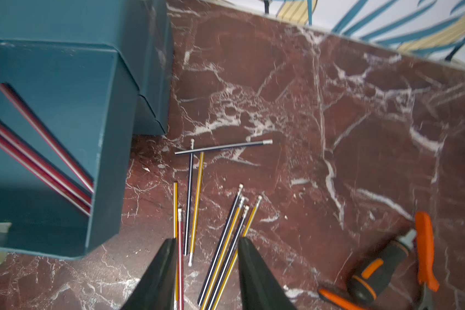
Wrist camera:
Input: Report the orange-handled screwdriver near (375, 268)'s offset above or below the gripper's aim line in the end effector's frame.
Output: 20.2 centimeters down.
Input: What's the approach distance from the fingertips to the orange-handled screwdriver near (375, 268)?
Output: 11.4 centimeters.
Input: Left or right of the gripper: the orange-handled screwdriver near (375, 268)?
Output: Right.
